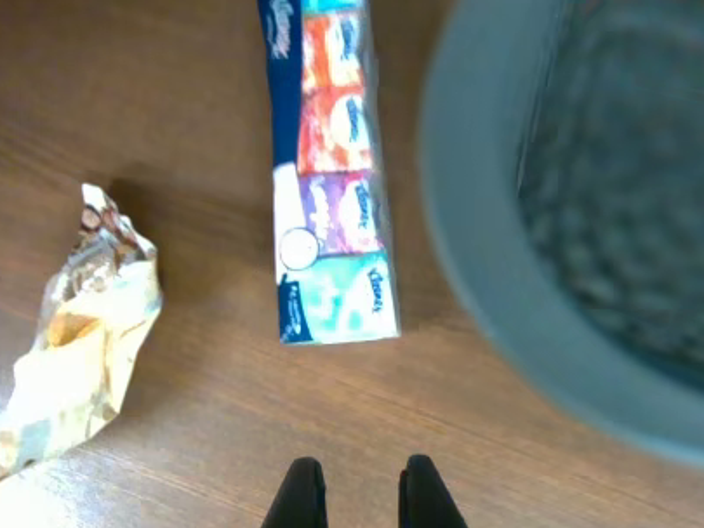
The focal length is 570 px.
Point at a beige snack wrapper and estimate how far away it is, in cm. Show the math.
Position in the image: (103, 296)
Opposite edges: (26, 465), (132, 228)
Apparent size = √((132 − 26)² + (465 − 228)²) = 260 px
Physical size ≈ 16.2 cm
Distance from the camera = focal length × physical size ÷ apparent size = 570 × 16.2 ÷ 260 = 35.5 cm
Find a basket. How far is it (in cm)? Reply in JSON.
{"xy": [687, 141], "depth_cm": 37.1}
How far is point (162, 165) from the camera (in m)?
0.426
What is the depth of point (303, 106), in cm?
36.0
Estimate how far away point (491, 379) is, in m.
0.390
